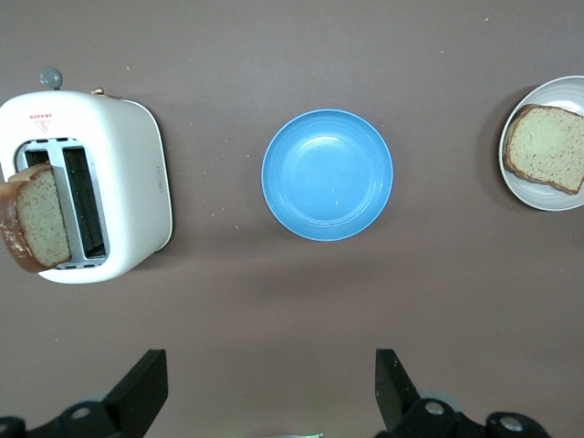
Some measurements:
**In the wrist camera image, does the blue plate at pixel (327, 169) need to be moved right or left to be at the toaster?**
left

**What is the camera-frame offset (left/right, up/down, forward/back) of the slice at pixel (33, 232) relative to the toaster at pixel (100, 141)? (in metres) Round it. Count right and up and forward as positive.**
[-0.05, -0.10, -0.03]

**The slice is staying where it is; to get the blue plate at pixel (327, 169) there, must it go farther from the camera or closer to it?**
closer

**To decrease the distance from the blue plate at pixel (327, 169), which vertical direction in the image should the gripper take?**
up

